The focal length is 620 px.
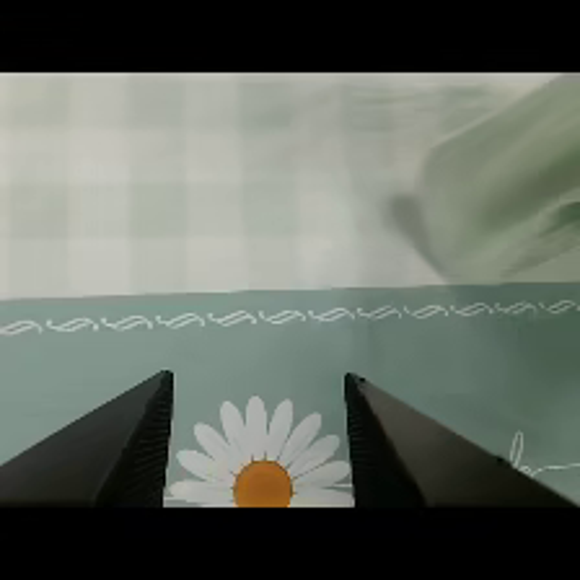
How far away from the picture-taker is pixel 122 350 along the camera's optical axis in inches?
15.80

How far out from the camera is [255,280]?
42.3 cm

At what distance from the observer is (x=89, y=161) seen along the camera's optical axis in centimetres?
42.1

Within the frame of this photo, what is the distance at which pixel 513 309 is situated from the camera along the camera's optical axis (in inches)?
17.75

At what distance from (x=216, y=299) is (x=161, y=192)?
0.08 meters

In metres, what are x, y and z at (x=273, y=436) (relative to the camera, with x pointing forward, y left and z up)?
(0.406, -0.002, -0.089)

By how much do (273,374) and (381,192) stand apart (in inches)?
6.05

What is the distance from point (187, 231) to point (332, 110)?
14.2cm

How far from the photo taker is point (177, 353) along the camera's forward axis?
1.333 feet

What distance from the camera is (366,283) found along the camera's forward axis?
0.44 meters

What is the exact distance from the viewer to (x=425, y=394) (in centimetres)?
42.9

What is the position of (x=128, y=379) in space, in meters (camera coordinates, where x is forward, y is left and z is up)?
(0.398, 0.091, -0.051)

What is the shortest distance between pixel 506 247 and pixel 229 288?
0.21 m

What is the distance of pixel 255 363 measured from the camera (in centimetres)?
41.3

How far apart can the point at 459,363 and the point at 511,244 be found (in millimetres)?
99

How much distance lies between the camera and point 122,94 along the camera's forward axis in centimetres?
43.4

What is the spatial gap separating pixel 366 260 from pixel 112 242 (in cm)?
17.5

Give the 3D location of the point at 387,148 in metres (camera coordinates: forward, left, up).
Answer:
(0.457, -0.086, 0.111)
